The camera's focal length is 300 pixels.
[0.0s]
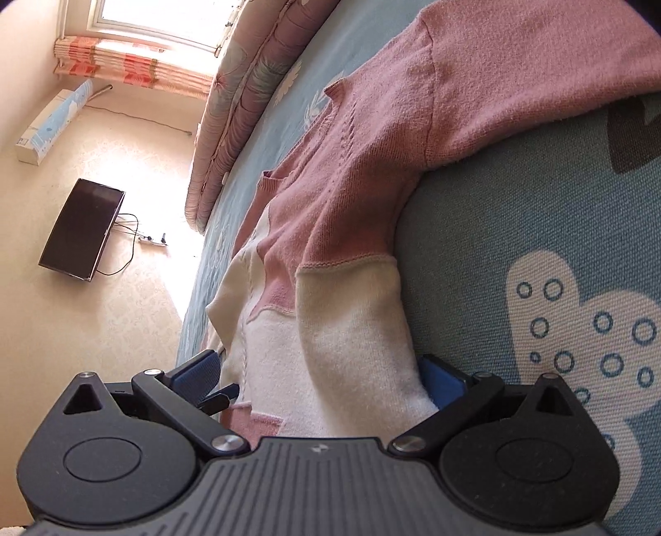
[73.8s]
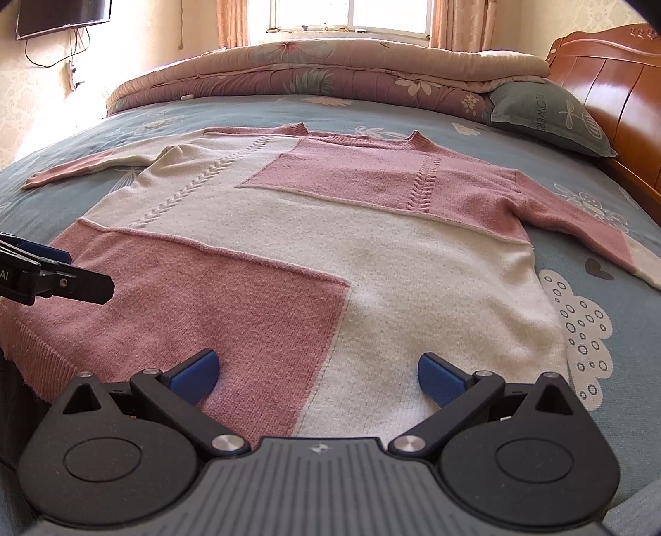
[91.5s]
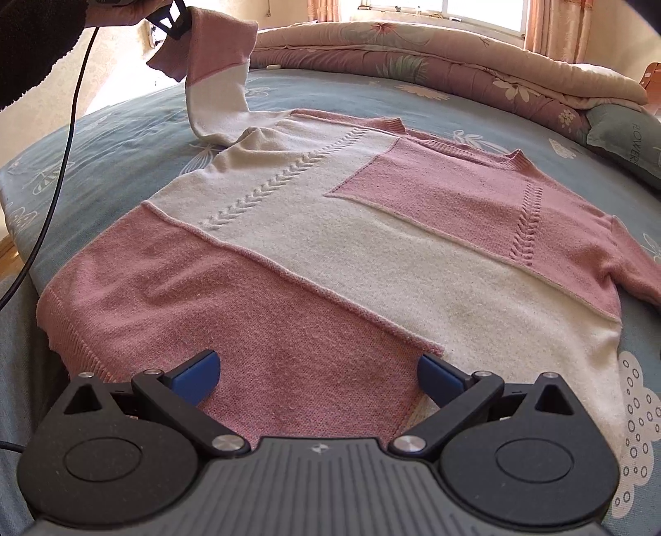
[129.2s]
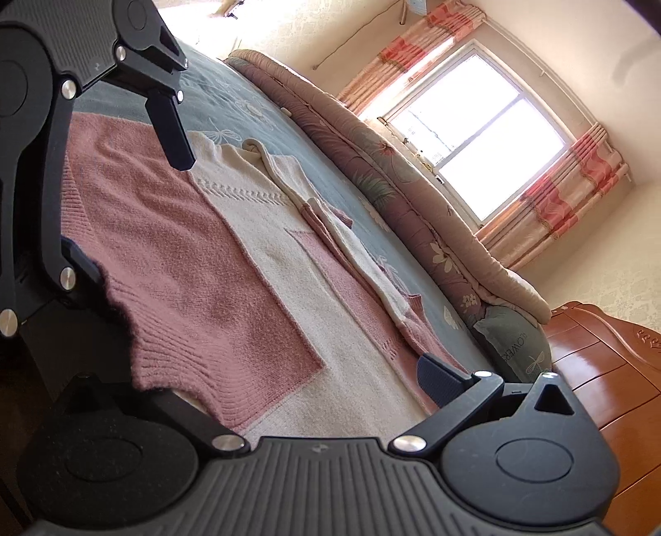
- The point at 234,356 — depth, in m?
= 0.174
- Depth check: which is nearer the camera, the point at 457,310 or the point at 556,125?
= point at 457,310
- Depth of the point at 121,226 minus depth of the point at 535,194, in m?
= -1.855
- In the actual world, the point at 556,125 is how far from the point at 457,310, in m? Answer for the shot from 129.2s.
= 2.529
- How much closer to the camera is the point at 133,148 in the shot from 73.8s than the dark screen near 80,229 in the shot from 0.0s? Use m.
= 1.182
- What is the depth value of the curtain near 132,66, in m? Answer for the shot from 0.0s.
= 1.827
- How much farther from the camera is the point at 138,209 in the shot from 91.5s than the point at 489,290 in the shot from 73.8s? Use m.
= 0.071
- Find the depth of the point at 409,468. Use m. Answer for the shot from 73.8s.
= 0.050
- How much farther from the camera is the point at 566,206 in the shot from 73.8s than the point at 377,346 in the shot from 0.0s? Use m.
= 0.175
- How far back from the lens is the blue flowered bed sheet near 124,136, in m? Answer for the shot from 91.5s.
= 0.471
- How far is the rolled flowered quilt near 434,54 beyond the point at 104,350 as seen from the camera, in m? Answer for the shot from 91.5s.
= 0.552
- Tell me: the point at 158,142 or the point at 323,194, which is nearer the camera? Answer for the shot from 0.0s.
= point at 323,194
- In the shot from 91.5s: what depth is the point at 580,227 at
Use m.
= 0.237
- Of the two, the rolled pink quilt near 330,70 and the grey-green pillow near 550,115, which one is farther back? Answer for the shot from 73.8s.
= rolled pink quilt
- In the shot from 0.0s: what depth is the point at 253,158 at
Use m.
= 0.717
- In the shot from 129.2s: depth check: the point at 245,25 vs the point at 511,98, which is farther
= point at 511,98
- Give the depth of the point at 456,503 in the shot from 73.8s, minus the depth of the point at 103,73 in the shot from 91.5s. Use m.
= -1.061
